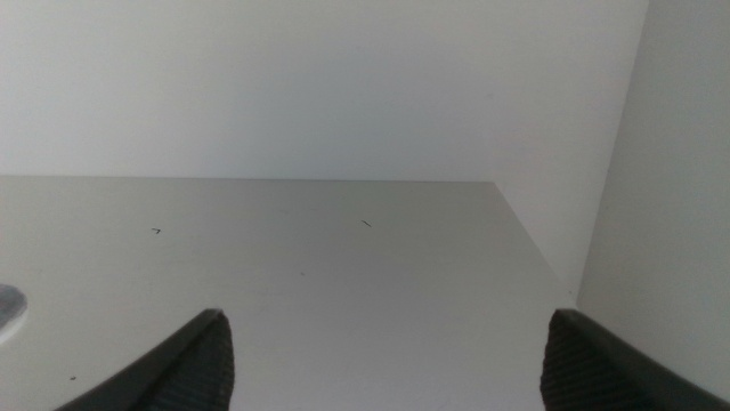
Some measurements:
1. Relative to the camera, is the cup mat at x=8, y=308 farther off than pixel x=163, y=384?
Yes.
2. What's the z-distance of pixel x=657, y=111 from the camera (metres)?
About 0.567 metres.
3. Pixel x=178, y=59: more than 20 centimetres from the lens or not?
Yes.
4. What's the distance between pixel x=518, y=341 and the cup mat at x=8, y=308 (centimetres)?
About 38.8 centimetres.
